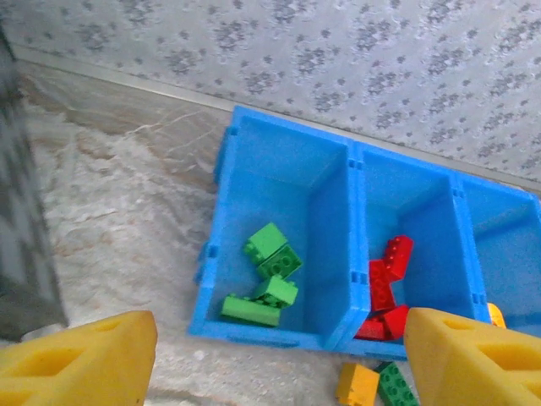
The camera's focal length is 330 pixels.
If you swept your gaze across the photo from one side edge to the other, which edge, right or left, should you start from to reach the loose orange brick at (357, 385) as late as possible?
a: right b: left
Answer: b
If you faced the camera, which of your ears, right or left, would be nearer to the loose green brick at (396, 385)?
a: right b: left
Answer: b
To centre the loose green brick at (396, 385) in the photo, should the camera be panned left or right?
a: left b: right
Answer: b
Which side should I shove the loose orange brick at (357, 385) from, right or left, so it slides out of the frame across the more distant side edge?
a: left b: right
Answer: b
